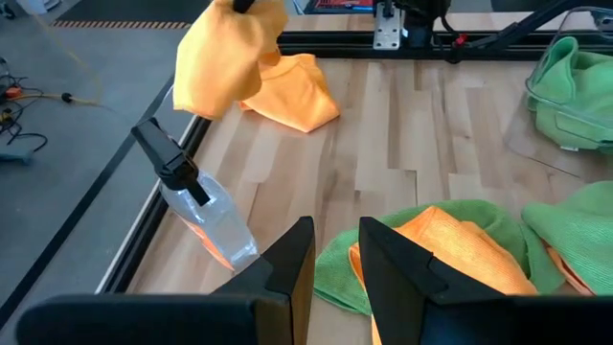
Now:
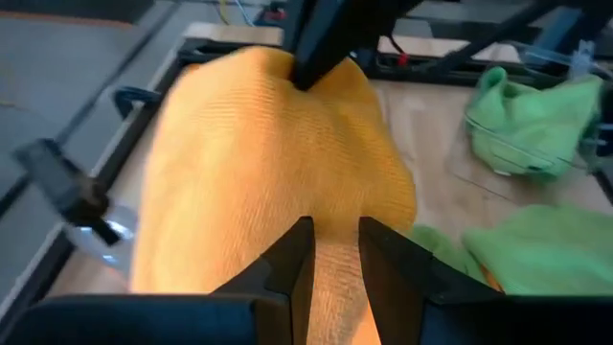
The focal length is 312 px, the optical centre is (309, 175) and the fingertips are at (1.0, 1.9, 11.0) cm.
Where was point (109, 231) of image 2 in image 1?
[203, 192]
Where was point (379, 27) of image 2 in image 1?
[434, 7]
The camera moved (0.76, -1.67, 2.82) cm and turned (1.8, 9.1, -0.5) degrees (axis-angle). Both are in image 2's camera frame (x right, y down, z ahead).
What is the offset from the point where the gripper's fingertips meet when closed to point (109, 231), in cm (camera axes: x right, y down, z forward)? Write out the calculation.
Same point in image 1: (203, 192)
Lens distortion: small
Without the rotation = (203, 192) rotated by (-1.8, -9.1, 0.5) degrees = (144, 202)
Disparity in x = 144 − 109 = 35 px
Pixels from centre = 144 − 309 = -165 px
Depth = (focal length × move right − pixels from centre × move ahead) ÷ disparity = (312 × 0.76 − (-165) × 2.82) ÷ 35 = (237.12 − (-465.3)) ÷ 35 = 702.42 ÷ 35 = 20.1 cm
Right of the camera = (x − centre x) × depth ÷ focal length = (109 − 309) × 20.1 ÷ 312 = -12.9 cm
Down from the camera = (y − centre y) × depth ÷ focal length = (231 − 175) × 20.1 ÷ 312 = 3.6 cm
Offset = (right, down, depth) − fingertips = (-12.9, 3.6, 20.1) − (1.0, 1.9, 11.0) = (-13.9, 1.7, 9.1) cm
If I closed now, would that point be between the fingertips? no
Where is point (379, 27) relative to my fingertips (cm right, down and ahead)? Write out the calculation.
Same point in image 1: (434, 7)
Lens distortion: small
Without the rotation = (434, 7) rotated by (-1.8, -9.1, 0.5) degrees = (379, 28)
Disparity in y = 28 − 27 = 1 px, too small to triangulate
Depth ≈ 13.9 cm
Right of the camera = (x − centre x) × depth ÷ focal length = (379 − 309) × 13.9 ÷ 312 = 3.1 cm
Down from the camera = (y − centre y) × depth ÷ focal length = (27 − 175) × 13.9 ÷ 312 = -6.6 cm
Offset = (right, down, depth) − fingertips = (3.1, -6.6, 13.9) − (1.0, 1.9, 11.0) = (2.1, -8.5, 2.9) cm
If I closed now, would that point be between the fingertips? no
